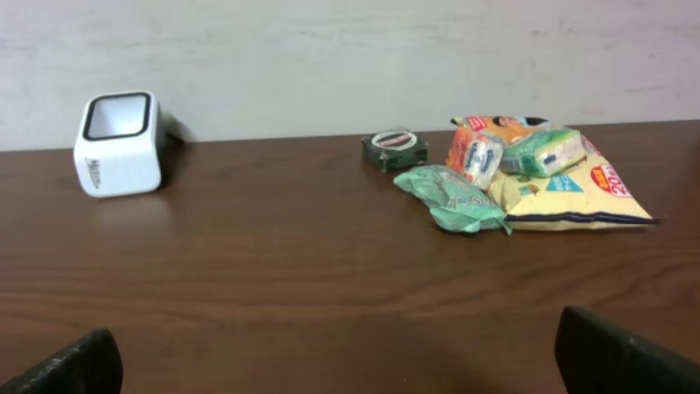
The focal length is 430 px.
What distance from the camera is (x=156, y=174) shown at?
46.2cm

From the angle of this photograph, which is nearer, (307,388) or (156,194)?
(307,388)

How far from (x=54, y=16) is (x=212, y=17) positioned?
0.19m

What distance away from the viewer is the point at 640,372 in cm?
7.0

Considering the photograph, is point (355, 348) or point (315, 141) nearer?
point (355, 348)

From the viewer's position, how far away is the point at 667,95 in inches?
23.99

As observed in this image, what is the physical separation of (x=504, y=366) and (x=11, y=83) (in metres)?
0.66

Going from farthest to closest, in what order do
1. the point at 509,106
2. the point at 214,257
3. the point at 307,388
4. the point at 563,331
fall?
the point at 509,106
the point at 214,257
the point at 307,388
the point at 563,331

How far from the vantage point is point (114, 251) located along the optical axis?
0.39 m

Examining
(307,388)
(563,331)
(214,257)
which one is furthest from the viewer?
(214,257)

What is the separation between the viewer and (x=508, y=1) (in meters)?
0.53

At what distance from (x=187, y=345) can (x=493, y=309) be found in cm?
22.8

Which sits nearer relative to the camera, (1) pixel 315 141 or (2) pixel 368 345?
(2) pixel 368 345

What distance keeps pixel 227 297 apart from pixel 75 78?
15.88 inches

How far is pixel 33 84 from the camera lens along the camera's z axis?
0.54 m

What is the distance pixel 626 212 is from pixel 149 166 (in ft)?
1.53

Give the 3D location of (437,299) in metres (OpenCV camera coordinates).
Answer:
(0.067, 0.080, 0.337)

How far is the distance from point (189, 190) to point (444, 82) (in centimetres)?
35.2

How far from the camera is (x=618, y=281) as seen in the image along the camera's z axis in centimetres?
35.4

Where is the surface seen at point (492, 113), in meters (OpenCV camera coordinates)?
(0.195, -0.114, 0.601)

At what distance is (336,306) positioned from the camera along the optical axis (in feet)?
1.09

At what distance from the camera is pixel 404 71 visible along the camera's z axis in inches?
21.97

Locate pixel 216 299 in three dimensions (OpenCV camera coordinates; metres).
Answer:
(-0.107, 0.083, 0.337)
